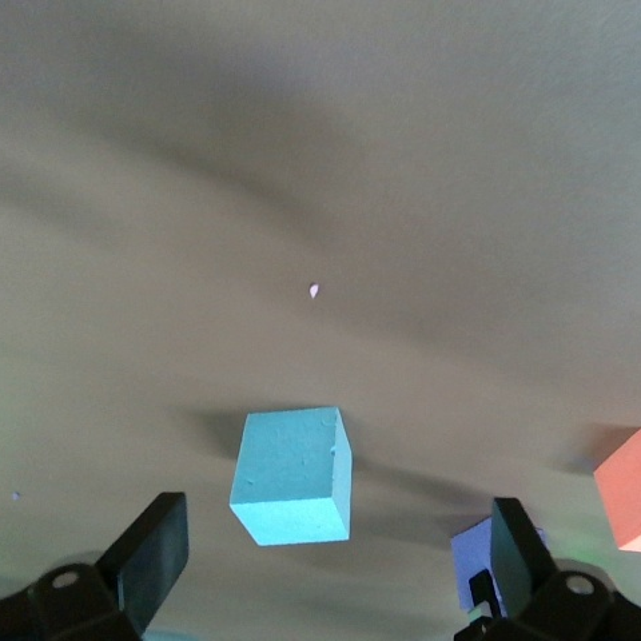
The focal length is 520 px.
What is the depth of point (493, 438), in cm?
35.1
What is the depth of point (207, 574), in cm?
52.7
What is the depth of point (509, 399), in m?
0.320
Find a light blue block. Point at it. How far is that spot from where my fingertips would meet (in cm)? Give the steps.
Where the fingertips would meet: at (340, 521), depth ≈ 16.4 cm
Light blue block: at (293, 476), depth ≈ 29.4 cm
Ahead = object depth - fingertip depth = 29.4 - 16.4 = 13.0 cm
Right of the fingertips ≈ -3.5 cm
Down from the fingertips ≈ 2.3 cm
Total distance = √(ahead² + right² + down²) = √(13.0² + (-3.5)² + 2.3²) = 13.7 cm
